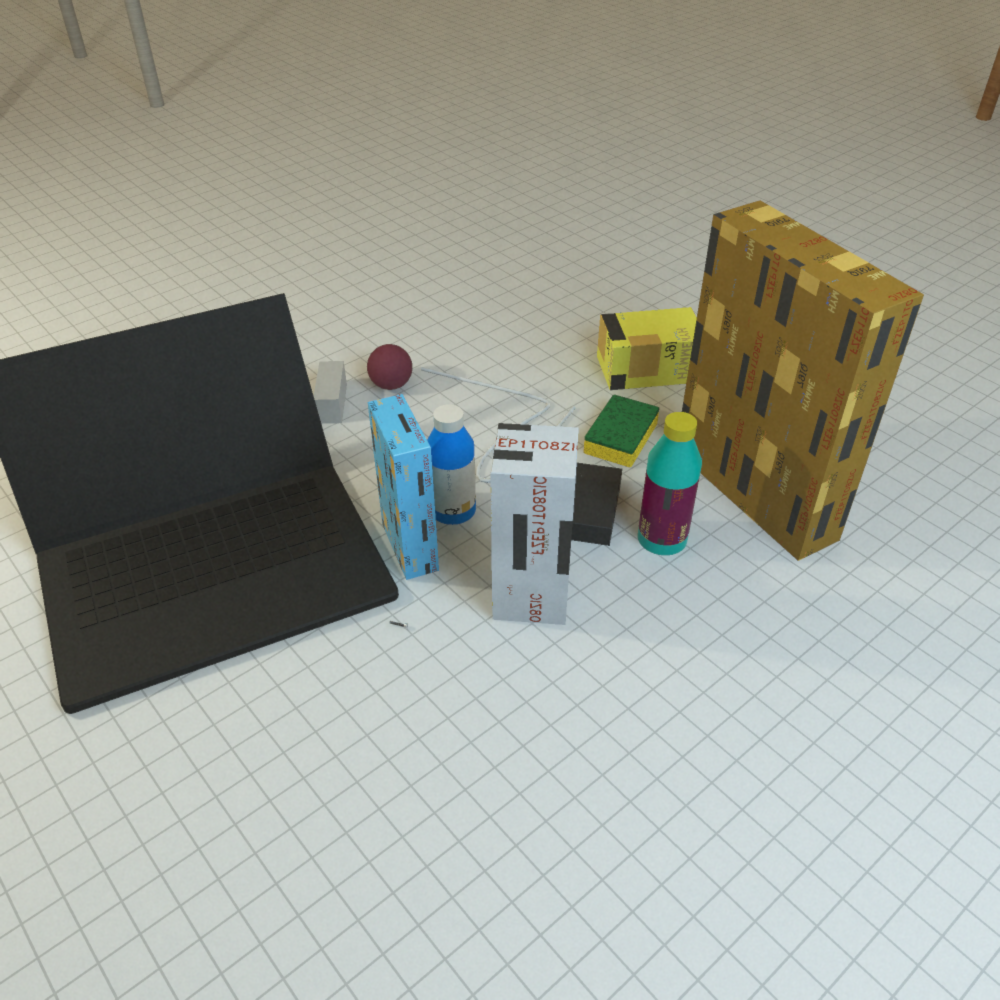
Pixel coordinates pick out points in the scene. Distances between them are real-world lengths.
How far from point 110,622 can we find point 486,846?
0.422 m

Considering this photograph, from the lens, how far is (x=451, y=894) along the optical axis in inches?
28.52

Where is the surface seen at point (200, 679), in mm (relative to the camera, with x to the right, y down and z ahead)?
(-275, 165, 872)

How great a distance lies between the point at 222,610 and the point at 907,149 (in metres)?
1.495

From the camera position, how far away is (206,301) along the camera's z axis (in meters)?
1.353

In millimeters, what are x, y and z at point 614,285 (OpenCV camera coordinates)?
(167, -312, 1382)

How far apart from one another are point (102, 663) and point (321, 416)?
39.7 centimetres

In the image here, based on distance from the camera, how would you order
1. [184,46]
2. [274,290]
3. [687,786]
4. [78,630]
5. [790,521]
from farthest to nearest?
[184,46], [274,290], [790,521], [78,630], [687,786]

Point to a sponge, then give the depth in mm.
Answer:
(621,430), 1094 mm

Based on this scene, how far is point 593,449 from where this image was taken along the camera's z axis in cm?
109.1

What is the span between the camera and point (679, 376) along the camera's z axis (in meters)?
1.194

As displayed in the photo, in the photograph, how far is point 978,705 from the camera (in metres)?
0.849

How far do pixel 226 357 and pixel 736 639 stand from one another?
0.600 metres

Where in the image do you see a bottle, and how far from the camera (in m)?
[670, 487], 0.921 m

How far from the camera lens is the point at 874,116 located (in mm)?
1843

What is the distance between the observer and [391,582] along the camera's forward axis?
94.2 cm

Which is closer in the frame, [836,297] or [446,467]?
[836,297]

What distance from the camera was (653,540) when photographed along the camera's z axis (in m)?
0.975

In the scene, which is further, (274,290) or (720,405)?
(274,290)
